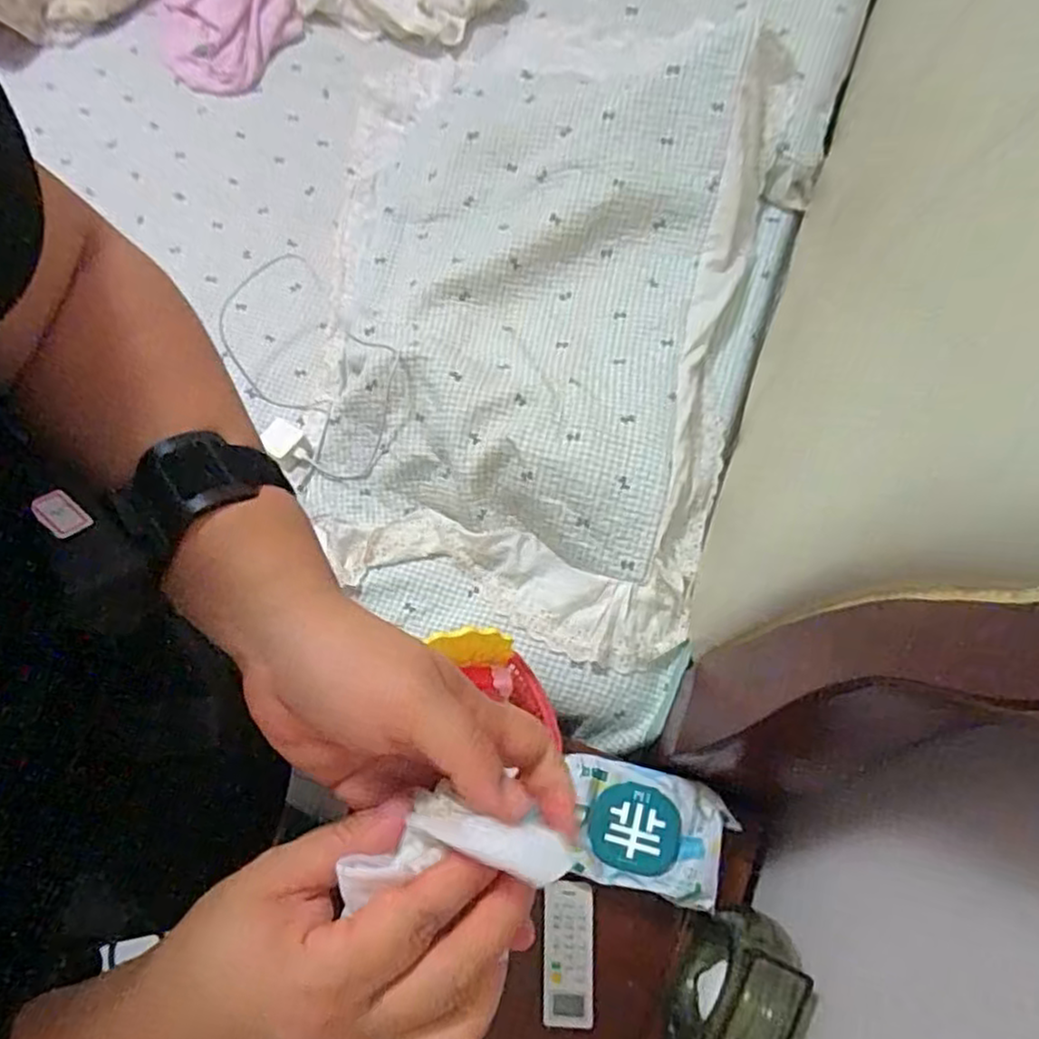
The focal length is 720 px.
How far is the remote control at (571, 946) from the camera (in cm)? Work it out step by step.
Edge pixels: (568, 880), (568, 1030)
Physical size parallel to the image plane ≈ 15.2 cm
Size in pixels = 1030 − 880 = 150 px
Depth = focal length × physical size ÷ size in pixels = 720 × 15.2 ÷ 150 = 73.0 cm
